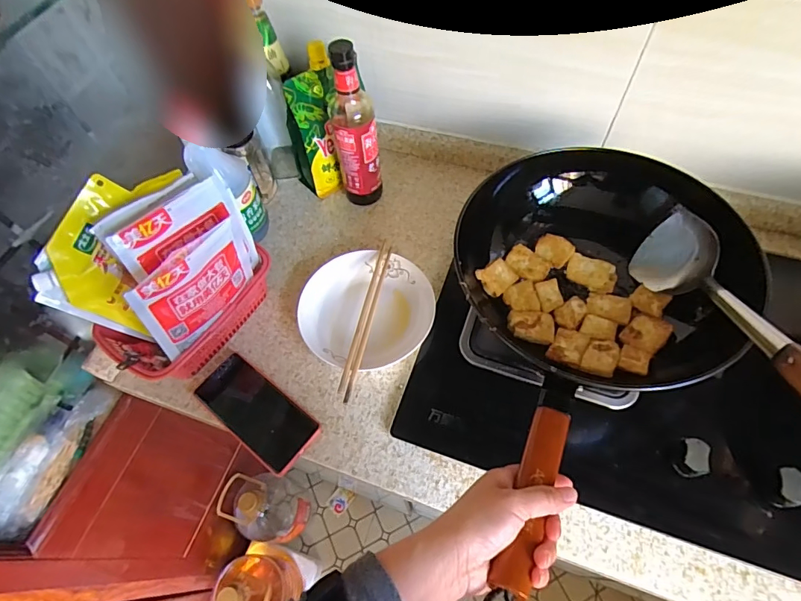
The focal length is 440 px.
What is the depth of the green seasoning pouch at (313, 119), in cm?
67.3
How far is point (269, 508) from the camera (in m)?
1.016
